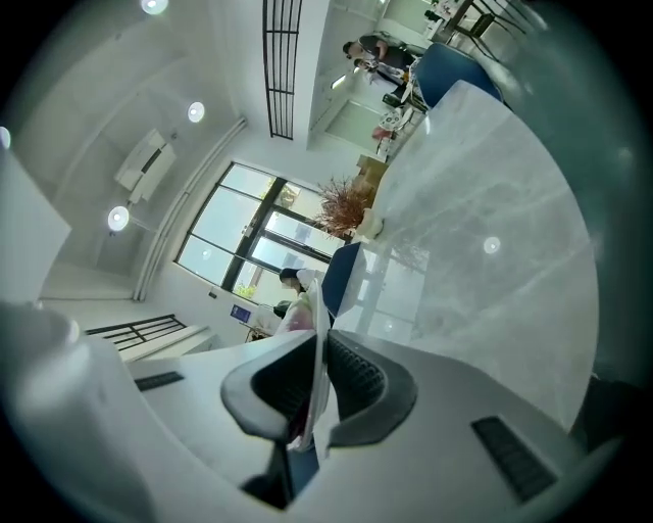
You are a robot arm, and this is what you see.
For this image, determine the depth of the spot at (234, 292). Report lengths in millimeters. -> About 3571 millimeters
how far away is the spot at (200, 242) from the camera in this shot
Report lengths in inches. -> About 139.7 inches
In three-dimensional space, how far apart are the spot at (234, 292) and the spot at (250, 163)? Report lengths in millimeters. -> About 3661 millimeters
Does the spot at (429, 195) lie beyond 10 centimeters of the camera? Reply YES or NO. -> YES
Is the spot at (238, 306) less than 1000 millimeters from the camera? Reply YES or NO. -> NO
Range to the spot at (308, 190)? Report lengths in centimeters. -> About 427.9 centimeters
